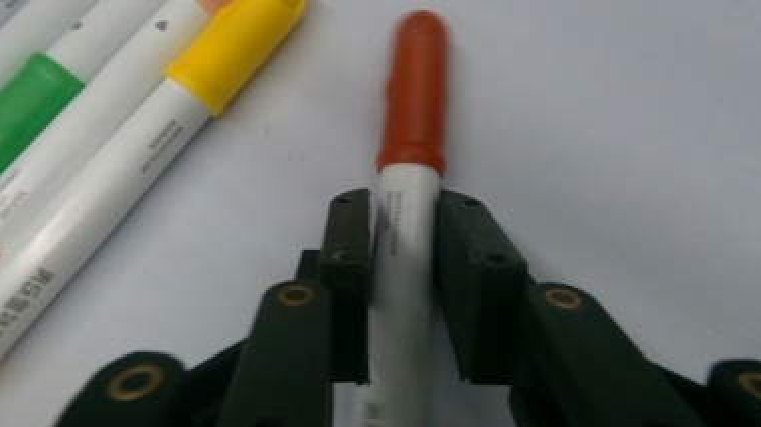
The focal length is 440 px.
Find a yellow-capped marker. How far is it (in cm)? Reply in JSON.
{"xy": [133, 141], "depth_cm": 11.0}
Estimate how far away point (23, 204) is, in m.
0.106
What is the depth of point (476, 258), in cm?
7.1
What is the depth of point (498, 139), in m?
0.123
